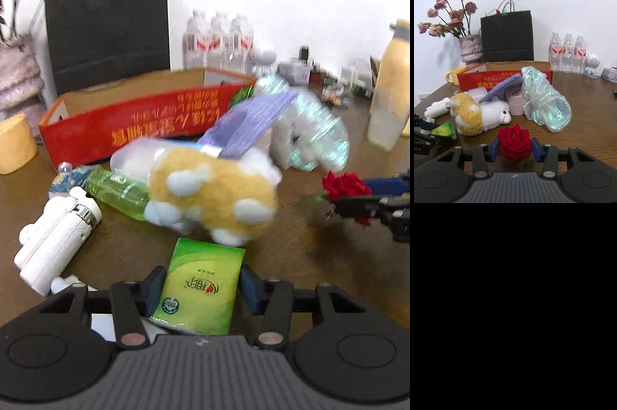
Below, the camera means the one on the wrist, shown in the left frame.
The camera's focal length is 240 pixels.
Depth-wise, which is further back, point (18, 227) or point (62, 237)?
point (18, 227)
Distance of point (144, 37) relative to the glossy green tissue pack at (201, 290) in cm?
48.9 centimeters
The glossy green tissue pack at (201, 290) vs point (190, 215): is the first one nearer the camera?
yes
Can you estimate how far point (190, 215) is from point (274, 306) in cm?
10.4 centimeters
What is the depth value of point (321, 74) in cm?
71.2 centimeters
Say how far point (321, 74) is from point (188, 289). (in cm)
91.3 centimeters
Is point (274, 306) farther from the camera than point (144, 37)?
no
